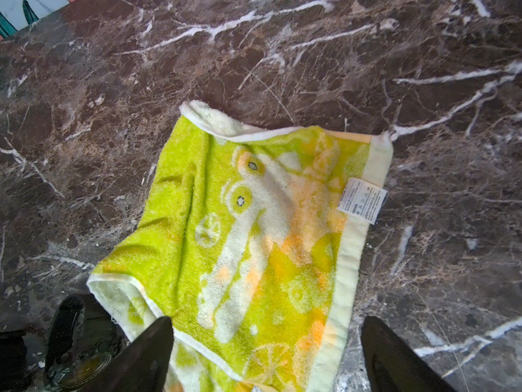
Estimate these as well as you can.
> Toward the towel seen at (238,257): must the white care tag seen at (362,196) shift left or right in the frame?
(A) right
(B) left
(B) left
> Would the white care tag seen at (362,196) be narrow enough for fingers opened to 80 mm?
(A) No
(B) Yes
(B) Yes
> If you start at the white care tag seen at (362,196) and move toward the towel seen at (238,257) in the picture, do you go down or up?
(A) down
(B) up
(A) down
